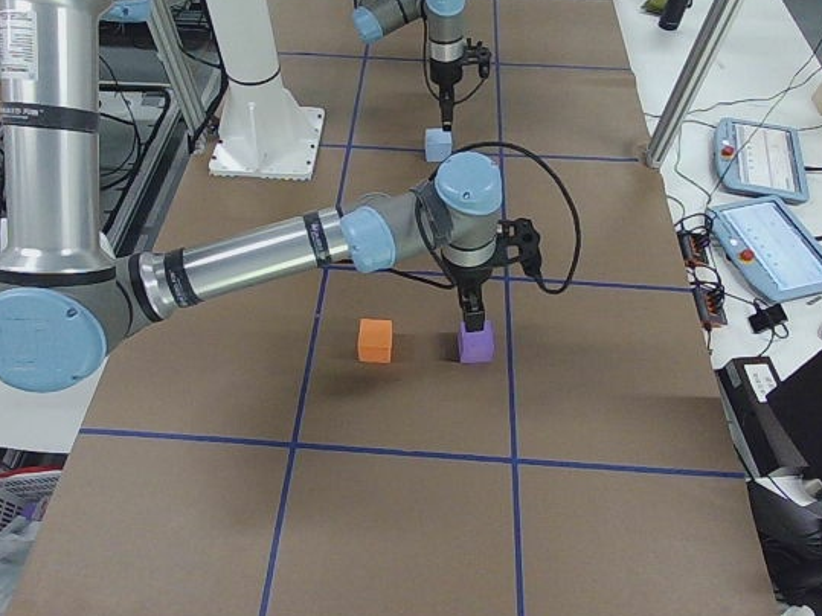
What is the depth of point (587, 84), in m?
1.627
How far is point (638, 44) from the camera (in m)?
1.926
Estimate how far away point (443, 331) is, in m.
1.152
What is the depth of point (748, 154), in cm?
157.3
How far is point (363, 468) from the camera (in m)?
0.995
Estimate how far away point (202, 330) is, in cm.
115.5
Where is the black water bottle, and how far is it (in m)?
(677, 2), 1.928 m
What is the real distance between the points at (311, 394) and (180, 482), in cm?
27.0
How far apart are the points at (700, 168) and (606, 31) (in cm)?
55.7
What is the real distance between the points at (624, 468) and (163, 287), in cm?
81.7
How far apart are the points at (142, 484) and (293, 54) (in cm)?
128.2
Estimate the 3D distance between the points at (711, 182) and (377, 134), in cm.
91.8
